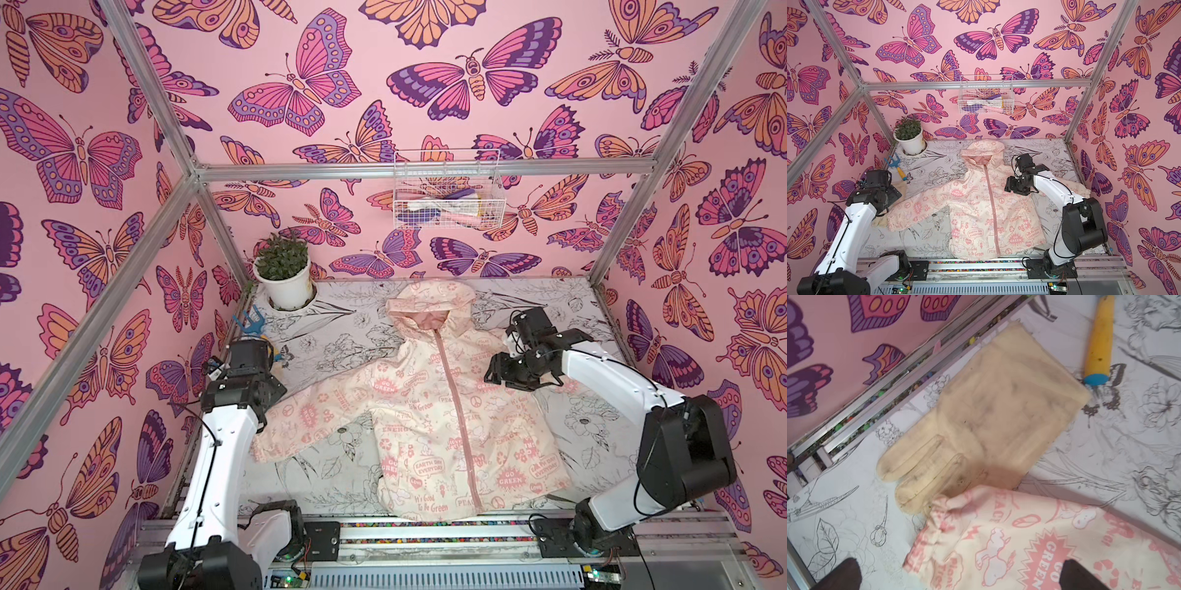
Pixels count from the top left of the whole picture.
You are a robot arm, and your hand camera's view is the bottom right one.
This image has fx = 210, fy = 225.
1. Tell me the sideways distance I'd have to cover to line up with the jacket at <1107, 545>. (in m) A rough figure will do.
Right by 0.16 m
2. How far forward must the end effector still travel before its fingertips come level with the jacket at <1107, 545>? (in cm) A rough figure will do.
About 9 cm
